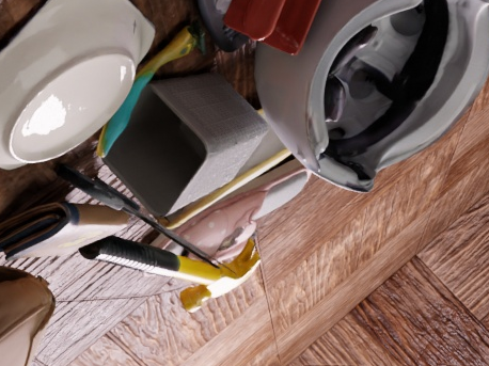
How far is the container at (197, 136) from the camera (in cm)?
85.8
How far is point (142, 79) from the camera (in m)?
0.766
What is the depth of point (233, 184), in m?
1.010
